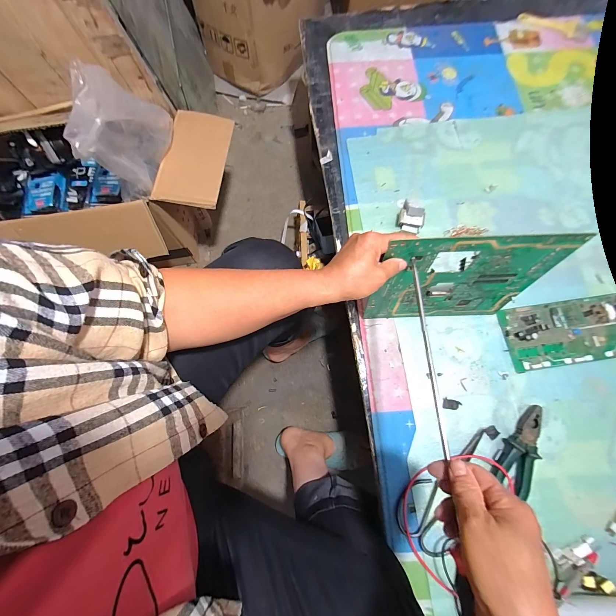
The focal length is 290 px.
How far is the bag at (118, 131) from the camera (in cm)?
54.8
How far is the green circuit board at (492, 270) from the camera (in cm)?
43.1
